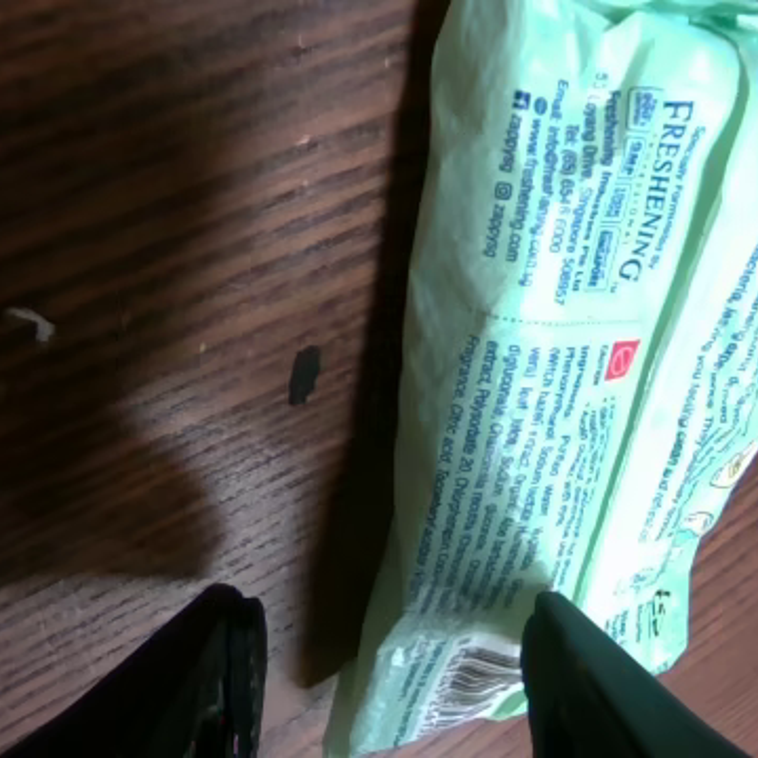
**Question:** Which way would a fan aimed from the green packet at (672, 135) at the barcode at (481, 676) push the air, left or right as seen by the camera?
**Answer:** left

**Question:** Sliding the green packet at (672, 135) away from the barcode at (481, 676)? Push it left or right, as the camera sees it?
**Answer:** right

